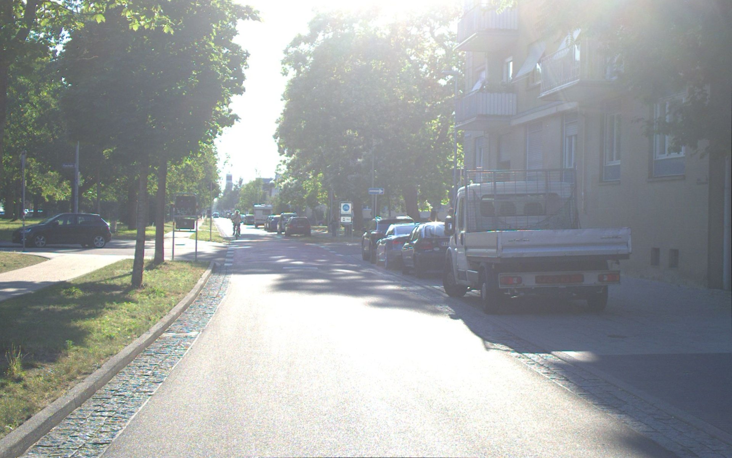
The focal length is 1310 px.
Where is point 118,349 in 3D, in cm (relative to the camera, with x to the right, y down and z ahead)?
(-263, 133, 1399)

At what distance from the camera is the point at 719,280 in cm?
2660

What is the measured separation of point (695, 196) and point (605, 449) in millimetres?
20222

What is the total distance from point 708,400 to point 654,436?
232 cm

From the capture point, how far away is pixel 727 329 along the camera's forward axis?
1816cm

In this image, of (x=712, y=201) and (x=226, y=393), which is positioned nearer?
(x=226, y=393)

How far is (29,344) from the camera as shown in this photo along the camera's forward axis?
42.5 feet

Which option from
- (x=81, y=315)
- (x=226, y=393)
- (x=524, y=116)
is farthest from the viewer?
(x=524, y=116)

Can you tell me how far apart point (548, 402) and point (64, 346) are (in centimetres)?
532

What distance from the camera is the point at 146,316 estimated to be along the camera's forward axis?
18.6m

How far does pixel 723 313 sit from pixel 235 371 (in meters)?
10.7

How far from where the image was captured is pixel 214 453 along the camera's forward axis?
26.7 ft

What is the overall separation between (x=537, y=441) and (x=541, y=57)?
1364 inches

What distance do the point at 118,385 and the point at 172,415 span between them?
1741mm

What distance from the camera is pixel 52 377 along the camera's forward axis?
37.1 feet

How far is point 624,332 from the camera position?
1797cm

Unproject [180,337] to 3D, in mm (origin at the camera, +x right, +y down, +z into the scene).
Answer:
(-2305, 1412, 16433)

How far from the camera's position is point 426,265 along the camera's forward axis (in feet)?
109

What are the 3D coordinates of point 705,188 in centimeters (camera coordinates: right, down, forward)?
(718, -75, 2747)

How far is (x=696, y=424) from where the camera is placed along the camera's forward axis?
1012 centimetres

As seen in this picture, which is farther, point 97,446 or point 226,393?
point 226,393

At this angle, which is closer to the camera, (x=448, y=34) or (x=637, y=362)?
(x=637, y=362)

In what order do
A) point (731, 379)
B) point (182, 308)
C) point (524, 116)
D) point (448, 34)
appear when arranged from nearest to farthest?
point (731, 379), point (182, 308), point (524, 116), point (448, 34)
